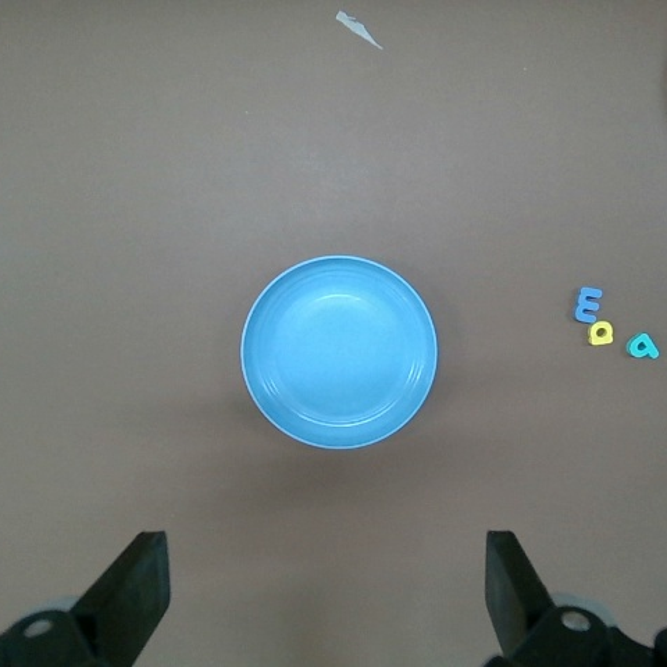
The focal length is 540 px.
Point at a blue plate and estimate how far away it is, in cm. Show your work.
Location: (338, 341)
Endpoints: (241, 352), (437, 352)
Size in the image = 437 - 241 = 196 px
True size: about 19.7 cm
Distance from the camera = focal length * true size / size in the image = 540 * 19.7 / 196 = 54.3 cm
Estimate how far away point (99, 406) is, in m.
0.562
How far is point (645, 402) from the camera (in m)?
0.591
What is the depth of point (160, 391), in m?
0.563
